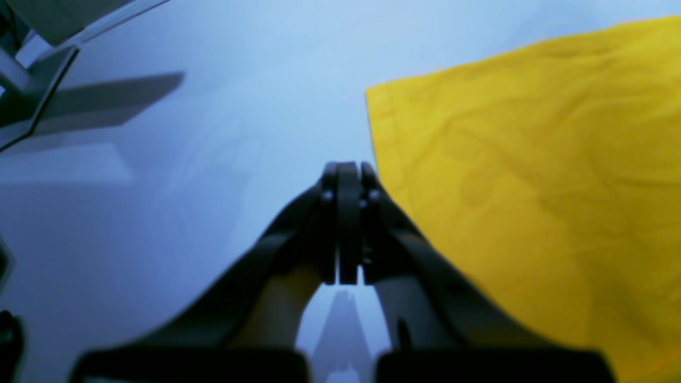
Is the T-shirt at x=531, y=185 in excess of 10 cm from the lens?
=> yes
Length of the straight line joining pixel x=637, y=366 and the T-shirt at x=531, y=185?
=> 10.7 cm
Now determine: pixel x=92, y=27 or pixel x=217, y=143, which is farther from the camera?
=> pixel x=92, y=27
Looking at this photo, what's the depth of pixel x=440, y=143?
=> 22.4 cm
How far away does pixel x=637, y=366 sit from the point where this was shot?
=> 14.1 cm
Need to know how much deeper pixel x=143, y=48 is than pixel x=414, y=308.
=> 41.5 cm
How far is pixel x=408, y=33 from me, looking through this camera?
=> 28.4 cm
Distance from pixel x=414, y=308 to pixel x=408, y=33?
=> 28.7 cm
